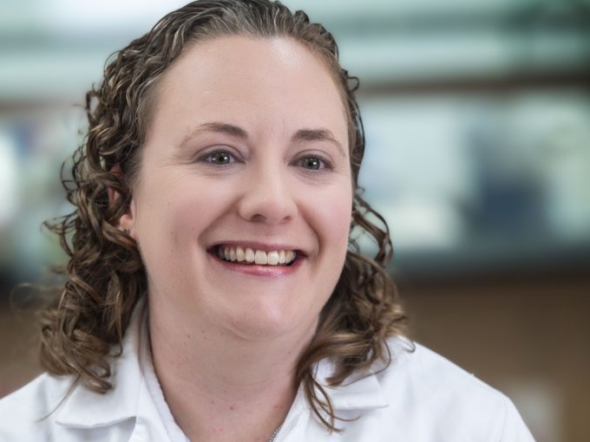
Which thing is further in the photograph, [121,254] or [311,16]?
[311,16]

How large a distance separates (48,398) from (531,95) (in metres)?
2.51

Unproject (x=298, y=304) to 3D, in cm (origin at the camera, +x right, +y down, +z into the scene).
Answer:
(1, 12, 117)

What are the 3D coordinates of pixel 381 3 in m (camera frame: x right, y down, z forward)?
(0.32, -0.81, 3.23)

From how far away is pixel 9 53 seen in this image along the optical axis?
3063 mm

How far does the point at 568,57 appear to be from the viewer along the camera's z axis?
11.0ft

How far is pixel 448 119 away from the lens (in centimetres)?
324

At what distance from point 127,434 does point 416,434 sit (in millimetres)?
427

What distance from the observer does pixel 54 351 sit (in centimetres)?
131

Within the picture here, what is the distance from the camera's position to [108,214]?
1310 millimetres

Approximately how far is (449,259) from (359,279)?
5.98 feet

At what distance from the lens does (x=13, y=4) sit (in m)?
3.07

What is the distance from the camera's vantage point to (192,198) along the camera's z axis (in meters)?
1.15

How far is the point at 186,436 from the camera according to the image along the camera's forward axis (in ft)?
4.13

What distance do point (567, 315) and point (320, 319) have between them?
212cm

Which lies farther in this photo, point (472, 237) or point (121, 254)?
point (472, 237)

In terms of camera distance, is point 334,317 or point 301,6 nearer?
point 334,317

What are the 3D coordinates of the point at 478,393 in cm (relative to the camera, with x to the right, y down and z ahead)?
(27, 26, 128)

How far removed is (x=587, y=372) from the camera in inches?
127

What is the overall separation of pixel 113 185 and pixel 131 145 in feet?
0.22

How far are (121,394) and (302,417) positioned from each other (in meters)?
0.27
